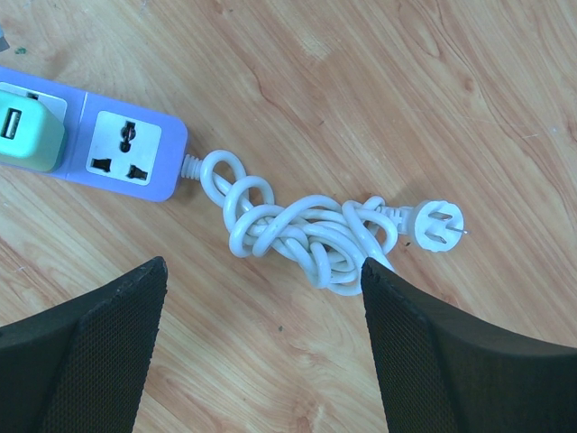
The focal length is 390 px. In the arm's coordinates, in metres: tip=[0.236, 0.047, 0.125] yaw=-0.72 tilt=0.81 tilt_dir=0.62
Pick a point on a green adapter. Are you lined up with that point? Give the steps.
Green adapter: at (10, 133)
Where the gripper would land if lowered straight down: (239, 238)
Offset right in the picture ≈ -0.098 m
Offset up in the picture ≈ 0.052 m
Picture right, in the arm's axes = (cos(yaw), sin(yaw)) = (cos(-0.72), sin(-0.72)) = (0.752, -0.659)
Picture up, in the arm's axes = (-sin(yaw), cos(yaw)) = (0.659, 0.752)
Move = offset right × picture right + offset up × picture up = -0.098 × (0.752, -0.659) + 0.052 × (0.659, 0.752) = (-0.039, 0.104) m
Goal = tip + move = (0.236, 0.047) + (-0.039, 0.104) = (0.197, 0.151) m
Length of the move = √((-0.039)² + 0.104²) = 0.111 m
Lined up (within 0.02 m)? 0.111 ≥ 0.02, so no
